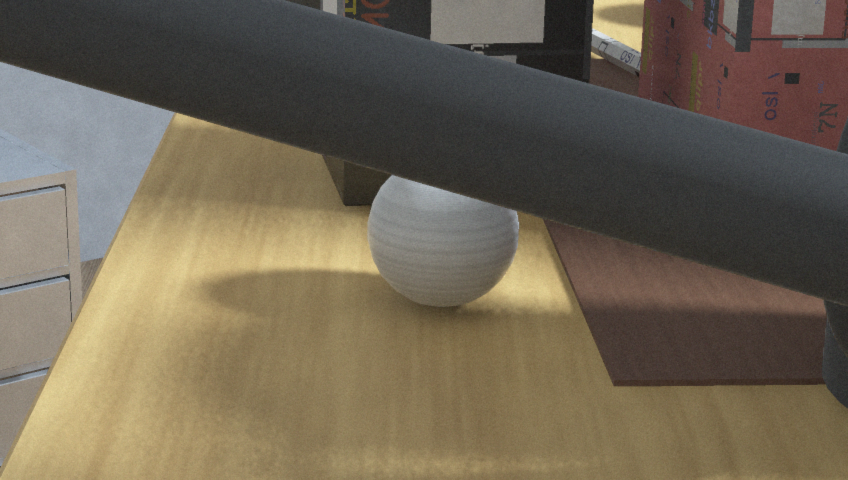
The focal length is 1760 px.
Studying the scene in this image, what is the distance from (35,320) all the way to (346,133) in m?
1.70

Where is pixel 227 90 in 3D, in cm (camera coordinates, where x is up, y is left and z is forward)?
(2.3, 3.0, 27.2)

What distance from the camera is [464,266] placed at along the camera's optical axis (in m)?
0.45

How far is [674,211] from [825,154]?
0.02 meters

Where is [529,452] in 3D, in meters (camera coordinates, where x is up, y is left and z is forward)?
(-0.046, -0.023, 0.385)

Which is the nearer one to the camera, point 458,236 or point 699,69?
point 458,236

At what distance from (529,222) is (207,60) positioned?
0.893 feet

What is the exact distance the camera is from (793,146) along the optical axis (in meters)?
0.26

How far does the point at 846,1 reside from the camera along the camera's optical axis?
495 mm

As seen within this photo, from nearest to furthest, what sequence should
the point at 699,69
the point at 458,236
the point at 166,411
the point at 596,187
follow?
1. the point at 596,187
2. the point at 166,411
3. the point at 458,236
4. the point at 699,69

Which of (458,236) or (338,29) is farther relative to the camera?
(458,236)

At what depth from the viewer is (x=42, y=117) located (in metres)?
3.05

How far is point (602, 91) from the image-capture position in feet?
0.88

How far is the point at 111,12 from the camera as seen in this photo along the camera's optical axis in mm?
273

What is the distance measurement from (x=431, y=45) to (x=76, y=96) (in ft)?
9.45

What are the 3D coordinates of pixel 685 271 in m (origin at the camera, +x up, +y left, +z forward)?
(-0.009, -0.073, 0.491)

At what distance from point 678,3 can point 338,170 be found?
0.12 m

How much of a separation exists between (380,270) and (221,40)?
193 mm

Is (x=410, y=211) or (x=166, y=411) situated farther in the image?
(x=410, y=211)

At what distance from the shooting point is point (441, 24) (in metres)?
0.53

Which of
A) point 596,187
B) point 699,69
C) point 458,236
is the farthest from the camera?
point 699,69

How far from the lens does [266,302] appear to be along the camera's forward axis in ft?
1.53

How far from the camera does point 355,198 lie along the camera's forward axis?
538 millimetres
